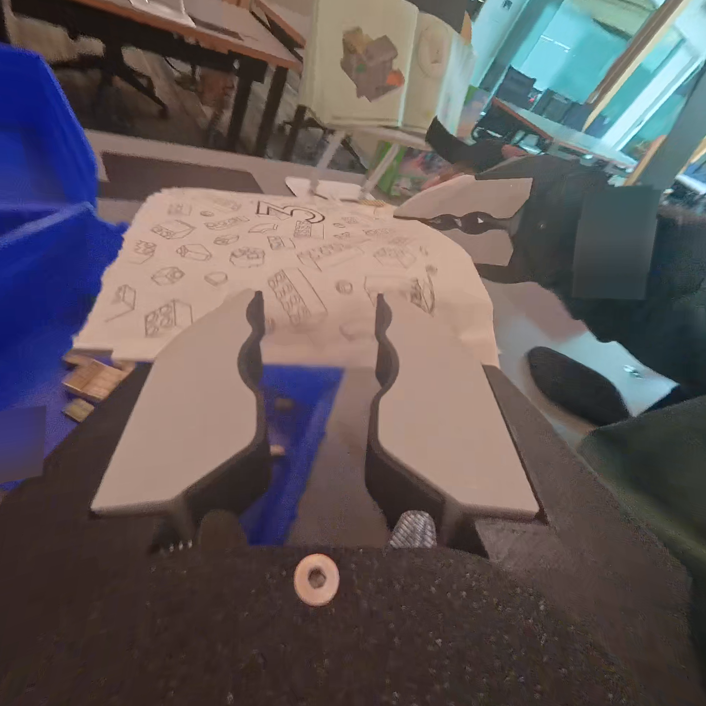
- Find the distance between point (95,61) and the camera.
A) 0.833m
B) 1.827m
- B) 1.827m
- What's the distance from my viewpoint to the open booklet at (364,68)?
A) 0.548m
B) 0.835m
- A) 0.548m
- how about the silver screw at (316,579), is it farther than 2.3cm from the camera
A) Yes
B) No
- A) Yes
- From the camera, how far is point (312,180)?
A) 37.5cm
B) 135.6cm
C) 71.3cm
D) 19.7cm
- C) 71.3cm
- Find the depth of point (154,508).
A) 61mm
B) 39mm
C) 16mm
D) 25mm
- A) 61mm
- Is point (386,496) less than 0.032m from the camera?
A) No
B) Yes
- A) No
